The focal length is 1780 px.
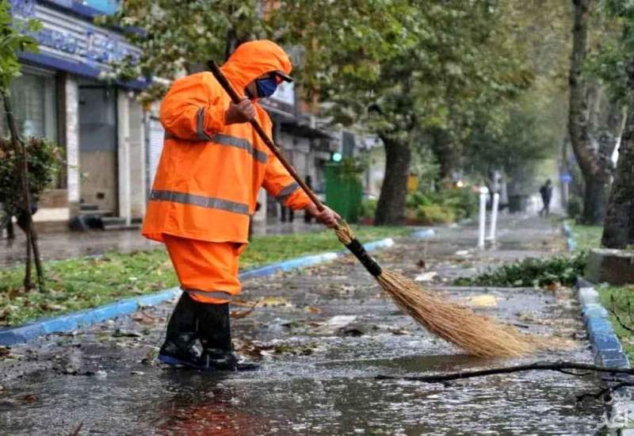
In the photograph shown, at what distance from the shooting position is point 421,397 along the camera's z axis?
29.2 ft

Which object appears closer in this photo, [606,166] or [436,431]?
[436,431]

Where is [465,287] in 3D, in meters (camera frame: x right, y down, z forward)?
(1.65, 0.77, 19.78)

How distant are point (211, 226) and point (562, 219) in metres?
61.8

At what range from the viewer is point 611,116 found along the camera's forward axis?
179 feet

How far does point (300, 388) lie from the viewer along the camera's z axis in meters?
9.30

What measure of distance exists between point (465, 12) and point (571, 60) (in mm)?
5323

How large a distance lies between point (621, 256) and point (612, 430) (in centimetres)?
1051

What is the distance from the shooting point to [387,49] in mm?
25989

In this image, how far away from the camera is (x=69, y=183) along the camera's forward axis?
40.4 m

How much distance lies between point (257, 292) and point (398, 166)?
32.7 meters

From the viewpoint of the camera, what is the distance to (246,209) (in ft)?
32.9

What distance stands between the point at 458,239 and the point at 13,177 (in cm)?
2416

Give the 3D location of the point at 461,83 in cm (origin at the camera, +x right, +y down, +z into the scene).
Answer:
(322, -299, 3969)

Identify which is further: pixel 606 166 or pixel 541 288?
pixel 606 166

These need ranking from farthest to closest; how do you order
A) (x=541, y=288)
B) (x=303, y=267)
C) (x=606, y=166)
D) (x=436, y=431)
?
(x=606, y=166) > (x=303, y=267) > (x=541, y=288) > (x=436, y=431)

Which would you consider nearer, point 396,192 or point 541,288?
point 541,288

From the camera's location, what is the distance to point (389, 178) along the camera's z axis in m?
51.9

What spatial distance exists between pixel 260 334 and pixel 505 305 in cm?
403

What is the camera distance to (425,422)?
798 centimetres

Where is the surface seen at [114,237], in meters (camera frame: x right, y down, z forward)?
(-4.12, 0.40, 36.31)

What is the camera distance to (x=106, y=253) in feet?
84.9

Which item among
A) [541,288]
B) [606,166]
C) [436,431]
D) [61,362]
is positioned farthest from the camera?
[606,166]
